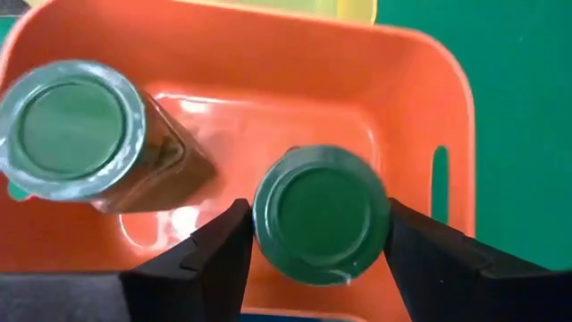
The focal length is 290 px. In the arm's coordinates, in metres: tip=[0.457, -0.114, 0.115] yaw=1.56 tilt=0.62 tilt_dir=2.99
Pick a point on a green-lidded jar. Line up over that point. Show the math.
Green-lidded jar: at (319, 213)
Going straight down, the gripper lands at: (315, 214)
Gap right in the picture ~ -0.003 m
Gap up in the picture ~ -0.002 m
Picture right, in the arm's axes = (cos(yaw), sin(yaw)) = (cos(1.56), sin(1.56)) = (0.011, 1.000)
Picture up, in the arm's axes = (-sin(yaw), cos(yaw)) = (-1.000, 0.011)
Move = gap right * picture right + gap up * picture up = -0.003 * (0.011, 1.000) + (-0.002) * (-1.000, 0.011) = (0.002, -0.003) m
New position = tip + move = (0.457, -0.114) + (0.002, -0.003) = (0.459, -0.117) m
Distance to move = sqrt(0.002**2 + (-0.003)**2) = 0.004 m
Lined up to begin with (within 0.02 m)? 0.004 < 0.02, so yes
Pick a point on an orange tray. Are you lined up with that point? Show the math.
Orange tray: at (429, 98)
Going straight down, the gripper lands at: (315, 214)
Gap right in the picture ~ 0.071 m
Gap up in the picture ~ 0.066 m
Picture right, in the arm's axes = (cos(yaw), sin(yaw)) = (cos(1.56), sin(1.56)) = (0.011, 1.000)
Picture up, in the arm's axes = (-sin(yaw), cos(yaw)) = (-1.000, 0.011)
Move = gap right * picture right + gap up * picture up = 0.071 * (0.011, 1.000) + 0.066 * (-1.000, 0.011) = (-0.065, 0.072) m
New position = tip + move = (0.457, -0.114) + (-0.065, 0.072) = (0.392, -0.042) m
Distance to move = sqrt((-0.065)**2 + 0.072**2) = 0.097 m
Lined up (within 0.02 m)? 0.097 >= 0.02, so no
